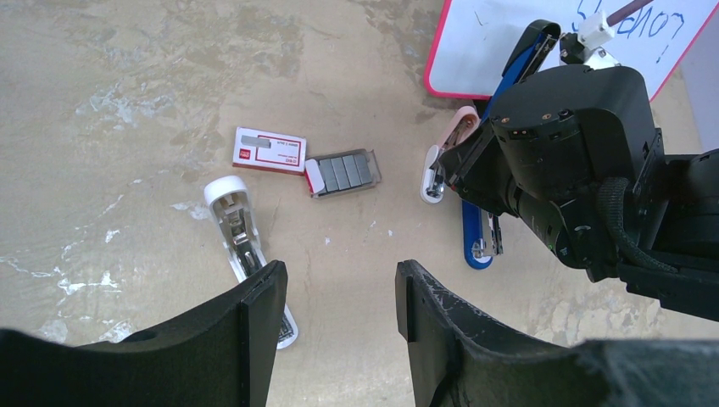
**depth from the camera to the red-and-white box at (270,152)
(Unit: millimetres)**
~356 mm.

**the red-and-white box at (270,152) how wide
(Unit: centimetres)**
~3.7 cm.

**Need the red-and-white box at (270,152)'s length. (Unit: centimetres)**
~6.7 cm.

